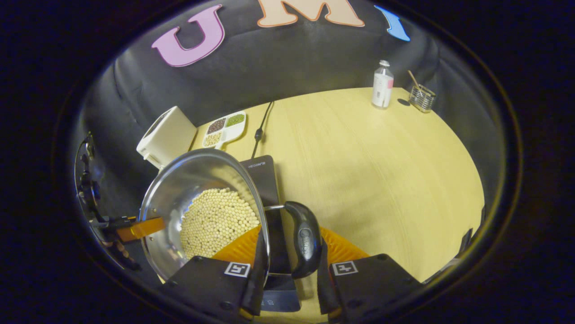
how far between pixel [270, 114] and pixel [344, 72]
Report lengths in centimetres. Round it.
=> 34 cm
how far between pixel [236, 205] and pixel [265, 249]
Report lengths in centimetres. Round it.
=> 13 cm
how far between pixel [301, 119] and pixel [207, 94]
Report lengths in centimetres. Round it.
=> 37 cm
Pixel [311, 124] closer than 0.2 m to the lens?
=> Nope
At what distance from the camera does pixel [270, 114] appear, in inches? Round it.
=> 18 in
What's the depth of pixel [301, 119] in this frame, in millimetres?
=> 416 mm
